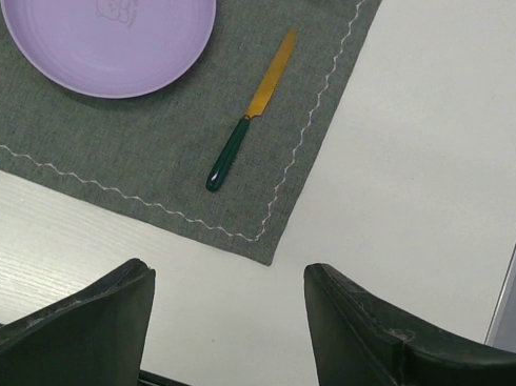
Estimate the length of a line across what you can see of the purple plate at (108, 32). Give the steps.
Actual size ~ 18.5 cm
Opposite edges: (10, 32), (210, 32)
Size in pixels = 210 - 10 = 200 px
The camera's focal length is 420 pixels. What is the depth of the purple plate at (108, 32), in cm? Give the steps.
Depth = focal length * actual size / size in pixels = 420 * 18.5 / 200 = 38.9 cm
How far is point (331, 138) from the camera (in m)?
0.446
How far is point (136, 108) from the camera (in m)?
0.415
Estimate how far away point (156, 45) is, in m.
0.415
